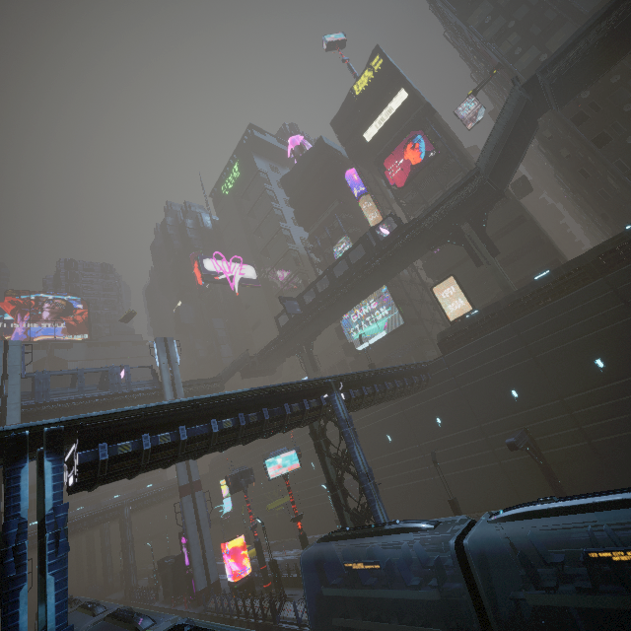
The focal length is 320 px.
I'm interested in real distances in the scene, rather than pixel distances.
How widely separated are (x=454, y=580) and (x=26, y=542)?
1311cm

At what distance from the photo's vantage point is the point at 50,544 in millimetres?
8891

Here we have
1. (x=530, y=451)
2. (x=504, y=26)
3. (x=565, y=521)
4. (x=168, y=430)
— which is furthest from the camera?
(x=504, y=26)

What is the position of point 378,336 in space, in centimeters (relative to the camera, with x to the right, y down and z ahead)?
(882, 299, 4447)

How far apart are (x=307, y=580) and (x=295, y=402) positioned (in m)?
7.75

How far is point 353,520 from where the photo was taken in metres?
17.4

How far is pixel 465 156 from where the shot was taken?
134 ft

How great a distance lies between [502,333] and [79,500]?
98.1m

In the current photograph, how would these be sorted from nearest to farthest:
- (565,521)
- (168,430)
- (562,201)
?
1. (168,430)
2. (565,521)
3. (562,201)

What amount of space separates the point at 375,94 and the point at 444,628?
56.2 meters

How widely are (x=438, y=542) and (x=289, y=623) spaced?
11.1 metres

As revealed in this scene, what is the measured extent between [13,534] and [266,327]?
62949 mm

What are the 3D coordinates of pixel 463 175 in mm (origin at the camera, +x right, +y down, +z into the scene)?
(18004, -17047, 38281)

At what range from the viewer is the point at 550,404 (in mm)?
21906

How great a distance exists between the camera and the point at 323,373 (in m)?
58.5

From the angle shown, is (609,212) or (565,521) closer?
(565,521)

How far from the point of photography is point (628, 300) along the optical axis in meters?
19.5

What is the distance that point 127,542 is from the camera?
47344mm

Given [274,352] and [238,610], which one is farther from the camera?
[274,352]

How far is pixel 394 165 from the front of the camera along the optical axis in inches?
1641

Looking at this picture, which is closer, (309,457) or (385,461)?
(385,461)

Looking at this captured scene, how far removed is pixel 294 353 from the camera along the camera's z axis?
47094 mm

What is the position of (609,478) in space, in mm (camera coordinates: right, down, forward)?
(18510, 10263, 19844)
